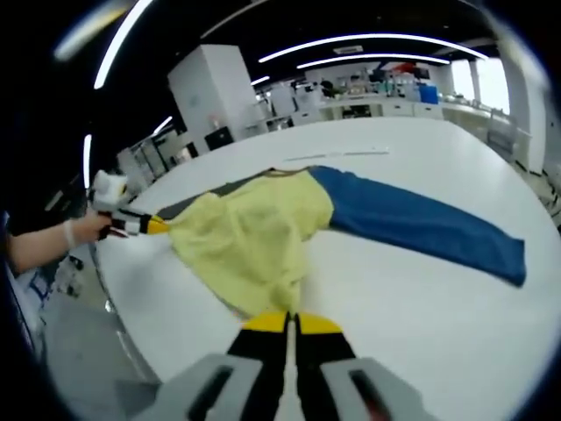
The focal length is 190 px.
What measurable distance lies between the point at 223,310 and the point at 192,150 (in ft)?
11.425

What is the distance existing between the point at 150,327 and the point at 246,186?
368 mm

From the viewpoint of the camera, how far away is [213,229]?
0.293 meters

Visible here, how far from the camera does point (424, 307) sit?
0.128 metres

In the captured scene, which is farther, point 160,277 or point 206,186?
point 206,186

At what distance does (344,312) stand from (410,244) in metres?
0.113

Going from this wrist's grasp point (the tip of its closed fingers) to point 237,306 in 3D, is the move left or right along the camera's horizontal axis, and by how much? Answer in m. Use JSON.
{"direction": "left", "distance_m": 0.069}

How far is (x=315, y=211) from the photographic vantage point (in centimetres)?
26.8

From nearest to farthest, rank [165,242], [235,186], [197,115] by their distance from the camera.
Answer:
1. [165,242]
2. [235,186]
3. [197,115]

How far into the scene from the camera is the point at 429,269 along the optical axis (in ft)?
0.504

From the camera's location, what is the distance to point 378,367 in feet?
0.155

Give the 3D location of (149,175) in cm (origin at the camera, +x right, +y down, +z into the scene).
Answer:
(-436.6, -156.1, 441.8)

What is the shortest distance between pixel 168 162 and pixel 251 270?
6.256 metres

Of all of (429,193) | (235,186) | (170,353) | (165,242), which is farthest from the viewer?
(235,186)

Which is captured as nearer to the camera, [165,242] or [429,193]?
[429,193]

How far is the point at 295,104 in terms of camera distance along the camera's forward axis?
2007mm

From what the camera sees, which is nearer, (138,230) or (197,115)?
(138,230)

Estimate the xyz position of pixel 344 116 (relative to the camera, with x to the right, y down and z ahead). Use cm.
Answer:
(139.1, -271.7, 385.3)

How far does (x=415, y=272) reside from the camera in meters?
0.160

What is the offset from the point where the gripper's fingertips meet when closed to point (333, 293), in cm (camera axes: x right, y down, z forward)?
(3.4, 1.4, 4.9)

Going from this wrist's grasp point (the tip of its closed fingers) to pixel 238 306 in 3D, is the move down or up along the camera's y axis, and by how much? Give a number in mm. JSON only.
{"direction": "down", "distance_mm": 34}

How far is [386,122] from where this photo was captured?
2.192ft

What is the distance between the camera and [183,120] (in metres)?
2.405

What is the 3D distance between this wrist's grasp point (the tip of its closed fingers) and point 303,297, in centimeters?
5.8

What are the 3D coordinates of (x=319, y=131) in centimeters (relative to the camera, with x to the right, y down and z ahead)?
(13.8, -42.5, 74.5)

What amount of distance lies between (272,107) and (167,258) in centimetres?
245.8

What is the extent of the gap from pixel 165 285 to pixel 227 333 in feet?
0.559
